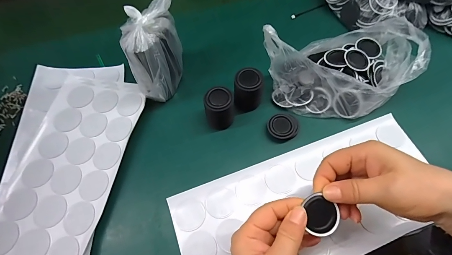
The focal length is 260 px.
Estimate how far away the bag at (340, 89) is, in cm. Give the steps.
Edges: (268, 72), (428, 64)
Actual span ≈ 22.2 cm
Span in the image = √((428 - 268)² + (72 - 64)²) = 160 px
Depth = focal length × actual span / span in the image = 260 × 22.2 / 160 = 36.1 cm
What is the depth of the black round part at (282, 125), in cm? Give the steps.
Edges: (266, 127), (298, 127)
Actual span ≈ 4.5 cm
Span in the image = 298 - 266 = 32 px
Depth = focal length × actual span / span in the image = 260 × 4.5 / 32 = 36.6 cm
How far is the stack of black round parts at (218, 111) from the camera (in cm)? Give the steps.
Edges: (218, 86), (218, 130)
Actual span ≈ 6.0 cm
Span in the image = 130 - 86 = 44 px
Depth = focal length × actual span / span in the image = 260 × 6.0 / 44 = 35.5 cm
